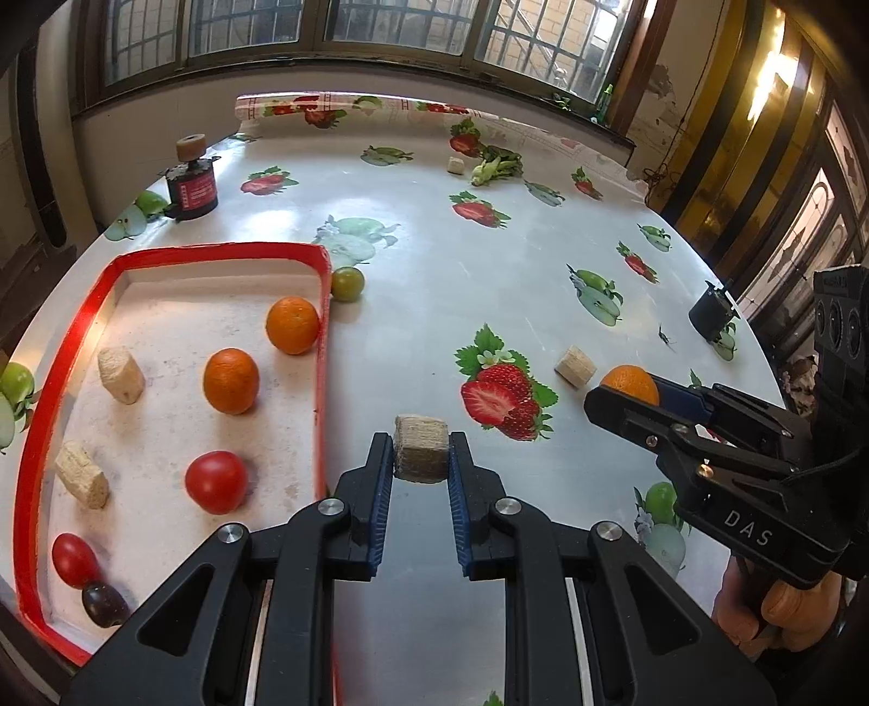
[request] quick one: in the image, would the green fruit @ (348, 283) go down or up to get to the red tomato @ (215, 479)?
[reply] down
[request] To bring the beige chunk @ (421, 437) to the red tomato @ (215, 479), should the robot move it toward the left or the right side of the image?
[reply] left
[request] To get the green fruit @ (348, 283) onto the beige chunk, is the required image direction down or up?
[reply] down
[request] To get the red tomato @ (215, 479) over to the green fruit @ (348, 283), would it have to go right or left in the image?
[reply] right
[request] Does the beige chunk measure more than 2 inches in width?
[reply] No.
[request] depth check: moving the beige chunk to the green fruit @ (348, 283), does it go closer to the camera or farther from it?
[reply] farther
